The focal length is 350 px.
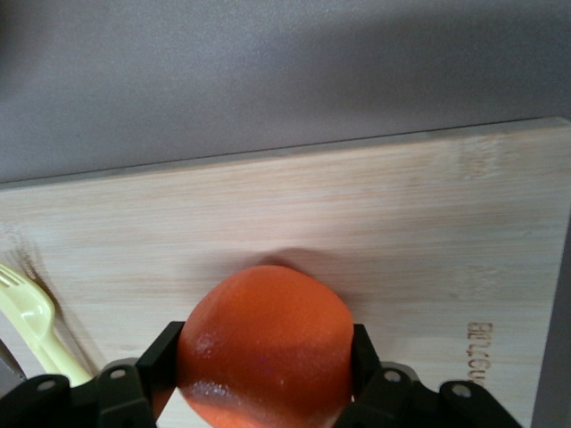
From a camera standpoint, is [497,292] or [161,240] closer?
[497,292]

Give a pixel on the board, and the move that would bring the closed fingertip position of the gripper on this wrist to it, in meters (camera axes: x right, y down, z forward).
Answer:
(357, 215), offset (0.039, -0.063, -0.021)

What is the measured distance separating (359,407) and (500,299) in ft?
0.303

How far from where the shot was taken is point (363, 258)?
0.495 ft

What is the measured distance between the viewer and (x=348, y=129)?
5.58 inches

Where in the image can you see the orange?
[266,342]

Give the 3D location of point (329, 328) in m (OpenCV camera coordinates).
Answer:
(0.015, 0.040, 0.126)

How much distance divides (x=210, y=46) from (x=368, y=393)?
13.8 centimetres

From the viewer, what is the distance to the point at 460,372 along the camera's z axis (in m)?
0.169

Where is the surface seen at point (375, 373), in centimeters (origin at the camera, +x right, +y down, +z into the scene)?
(2.9, 5.1, 11.4)

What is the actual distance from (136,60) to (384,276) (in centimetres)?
14.2

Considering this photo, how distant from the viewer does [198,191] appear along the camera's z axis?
0.153 metres

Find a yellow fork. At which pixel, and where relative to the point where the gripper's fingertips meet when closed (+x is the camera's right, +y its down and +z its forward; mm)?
(31, 316), offset (-143, -3, 41)

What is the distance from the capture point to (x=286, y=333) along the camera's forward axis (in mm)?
119

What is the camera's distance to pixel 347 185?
138mm

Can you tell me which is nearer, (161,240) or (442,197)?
(442,197)

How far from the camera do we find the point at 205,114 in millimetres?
151

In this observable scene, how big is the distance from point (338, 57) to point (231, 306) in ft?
0.334

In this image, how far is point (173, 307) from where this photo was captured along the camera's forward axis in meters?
0.188

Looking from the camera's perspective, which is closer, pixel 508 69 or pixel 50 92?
pixel 508 69
